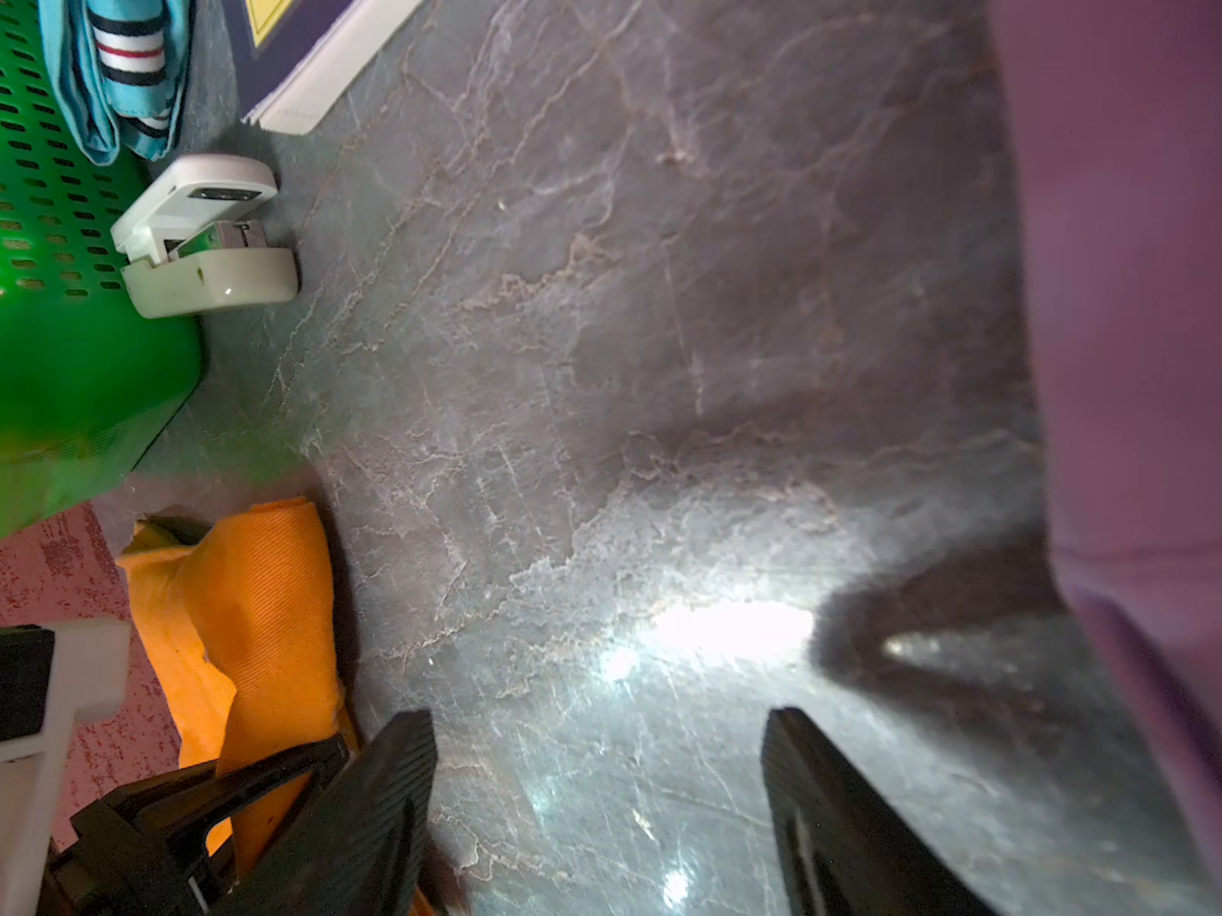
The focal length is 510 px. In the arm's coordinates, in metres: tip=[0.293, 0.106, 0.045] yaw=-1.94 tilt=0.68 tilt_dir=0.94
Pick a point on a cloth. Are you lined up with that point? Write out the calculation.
Cloth: pixel (118, 46)
Where the gripper would land if it went straight down: (689, 642)
Error right in the image ~ -0.210 m
Error up in the image ~ 0.148 m
Image right, in the arm's axes = (cos(yaw), sin(yaw)) = (cos(-1.94), sin(-1.94)) = (-0.361, -0.933)
Image up, in the arm's axes = (-sin(yaw), cos(yaw)) = (0.933, -0.361)
Move = error right * image right + error up * image up = -0.210 * (-0.361, -0.933) + 0.148 * (0.933, -0.361) = (0.214, 0.143) m
Goal = tip + move = (0.293, 0.106) + (0.214, 0.143) = (0.507, 0.249) m
Distance to move = sqrt(0.214**2 + 0.143**2) = 0.257 m
Lined up (within 0.02 m)? 0.257 >= 0.02, so no
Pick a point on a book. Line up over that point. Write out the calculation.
Book: pixel (306, 46)
Where the gripper would land if it went straight down: (689, 642)
Error right in the image ~ -0.107 m
Error up in the image ~ 0.130 m
Image right, in the arm's axes = (cos(yaw), sin(yaw)) = (cos(-1.94), sin(-1.94)) = (-0.361, -0.933)
Image up, in the arm's axes = (-sin(yaw), cos(yaw)) = (0.933, -0.361)
Move = error right * image right + error up * image up = -0.107 * (-0.361, -0.933) + 0.130 * (0.933, -0.361) = (0.160, 0.053) m
Goal = tip + move = (0.293, 0.106) + (0.160, 0.053) = (0.453, 0.159) m
Distance to move = sqrt(0.160**2 + 0.053**2) = 0.169 m
Already lined up (within 0.02 m)? 0.169 >= 0.02, so no
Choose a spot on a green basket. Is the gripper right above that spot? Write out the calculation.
Green basket: pixel (42, 383)
Where the gripper would land if it went straight down: (689, 642)
Error right in the image ~ -0.253 m
Error up in the image ~ 0.039 m
Image right, in the arm's axes = (cos(yaw), sin(yaw)) = (cos(-1.94), sin(-1.94)) = (-0.361, -0.933)
Image up, in the arm's axes = (-sin(yaw), cos(yaw)) = (0.933, -0.361)
Move = error right * image right + error up * image up = -0.253 * (-0.361, -0.933) + 0.039 * (0.933, -0.361) = (0.128, 0.222) m
Goal = tip + move = (0.293, 0.106) + (0.128, 0.222) = (0.421, 0.328) m
Distance to move = sqrt(0.128**2 + 0.222**2) = 0.256 m
Lined up (within 0.02 m)? 0.256 >= 0.02, so no
